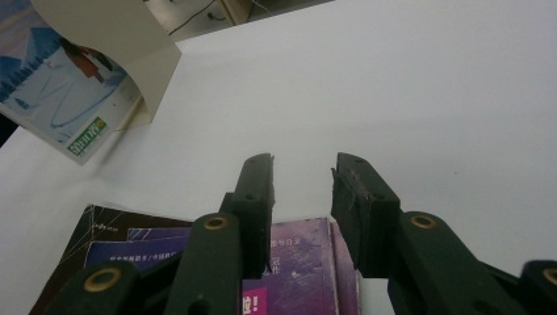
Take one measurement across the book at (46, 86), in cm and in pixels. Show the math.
Physical span ≈ 9.2 cm
Edge pixels: (19, 124), (76, 45)
Span in the image = √((76 − 19)² + (124 − 45)²) = 97 px
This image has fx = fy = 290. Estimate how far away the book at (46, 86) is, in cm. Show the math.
Distance = focal length × physical span / span in the image = 290 × 9.2 / 97 = 27.5 cm
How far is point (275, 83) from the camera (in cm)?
30.5
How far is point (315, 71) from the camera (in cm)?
29.2
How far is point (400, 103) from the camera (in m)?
0.234
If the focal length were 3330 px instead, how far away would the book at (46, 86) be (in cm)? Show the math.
Distance = focal length × physical span / span in the image = 3330 × 9.2 / 97 = 315.8 cm
